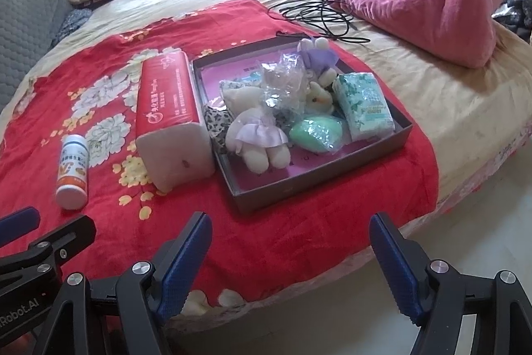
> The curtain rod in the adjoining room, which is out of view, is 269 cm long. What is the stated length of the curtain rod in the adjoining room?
The stated length of the curtain rod is 269 cm.
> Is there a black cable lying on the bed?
Yes, a black cable is lying on the bed near the top of the photo.
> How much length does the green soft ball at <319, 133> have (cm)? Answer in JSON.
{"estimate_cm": 6.9}
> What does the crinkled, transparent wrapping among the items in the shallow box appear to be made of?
It appears to be made of clear plastic.
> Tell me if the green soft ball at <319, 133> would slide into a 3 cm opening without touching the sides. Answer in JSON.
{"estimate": false}
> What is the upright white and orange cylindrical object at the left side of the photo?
It is a bottle with an orange and white label.
